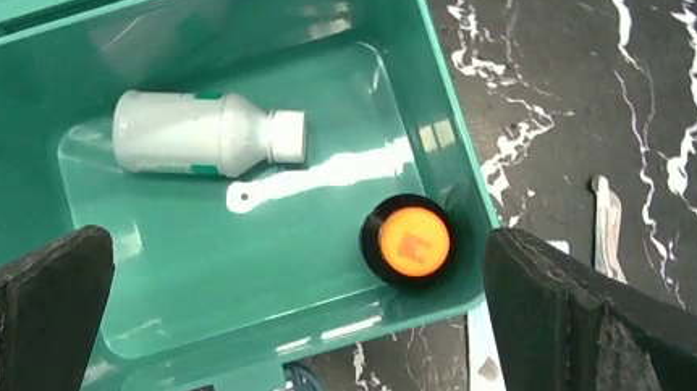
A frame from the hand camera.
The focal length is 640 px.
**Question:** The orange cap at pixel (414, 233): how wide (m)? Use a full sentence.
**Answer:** In reality, the orange cap at pixel (414, 233) is 0.029m wide.

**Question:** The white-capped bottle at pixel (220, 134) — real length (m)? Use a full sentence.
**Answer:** End to end, the white-capped bottle at pixel (220, 134) spans about 0.100m.

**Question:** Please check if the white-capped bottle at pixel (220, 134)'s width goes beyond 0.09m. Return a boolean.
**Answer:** False

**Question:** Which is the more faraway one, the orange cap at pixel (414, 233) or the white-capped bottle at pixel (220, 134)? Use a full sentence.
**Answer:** In terms of distance to the camera, between the orange cap at pixel (414, 233) and the white-capped bottle at pixel (220, 134) the larger belongs to the white-capped bottle.

